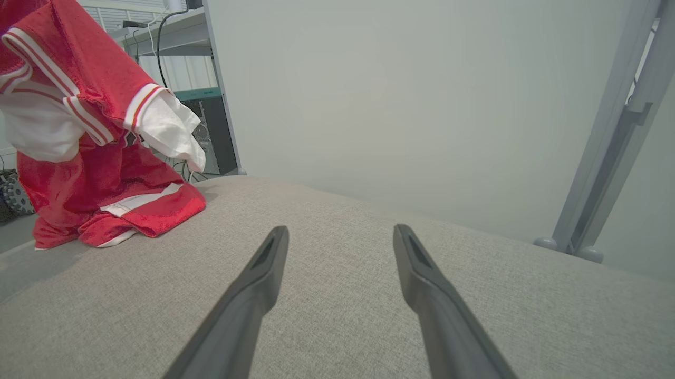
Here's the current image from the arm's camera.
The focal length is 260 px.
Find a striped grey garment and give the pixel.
Striped grey garment not visible.
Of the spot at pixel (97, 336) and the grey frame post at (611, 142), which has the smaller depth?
The spot at pixel (97, 336).
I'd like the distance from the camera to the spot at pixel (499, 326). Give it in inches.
6.8 in.
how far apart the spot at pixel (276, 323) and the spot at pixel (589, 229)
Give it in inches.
22.2 in.
